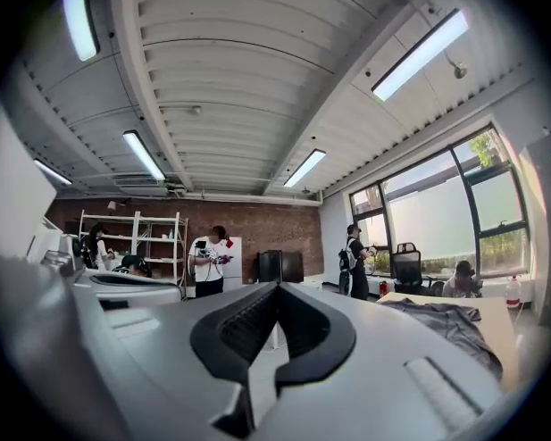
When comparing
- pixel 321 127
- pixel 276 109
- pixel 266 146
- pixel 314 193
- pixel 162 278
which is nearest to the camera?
pixel 276 109

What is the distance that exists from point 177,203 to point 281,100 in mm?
3229

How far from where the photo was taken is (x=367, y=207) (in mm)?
2864

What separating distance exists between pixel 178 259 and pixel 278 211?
271.8 cm

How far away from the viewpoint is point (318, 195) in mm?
3922

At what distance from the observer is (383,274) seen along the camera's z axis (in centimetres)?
234.8

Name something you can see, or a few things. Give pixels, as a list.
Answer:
- shirt (454, 324)

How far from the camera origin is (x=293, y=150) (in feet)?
5.900

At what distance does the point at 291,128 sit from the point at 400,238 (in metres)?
2.833

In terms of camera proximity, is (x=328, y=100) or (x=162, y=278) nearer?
(x=328, y=100)

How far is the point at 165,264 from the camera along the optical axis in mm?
2554

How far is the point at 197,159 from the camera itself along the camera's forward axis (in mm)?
2078

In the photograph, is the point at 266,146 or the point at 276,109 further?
the point at 266,146

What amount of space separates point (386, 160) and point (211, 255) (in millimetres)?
3268

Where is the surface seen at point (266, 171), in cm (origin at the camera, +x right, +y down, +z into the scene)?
(-19.0, -102.0, 271.9)

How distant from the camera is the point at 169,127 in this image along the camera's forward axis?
1.300 meters

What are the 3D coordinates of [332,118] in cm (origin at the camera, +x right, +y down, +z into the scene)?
(73.5, -133.0, 141.2)

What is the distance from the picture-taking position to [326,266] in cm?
379.1
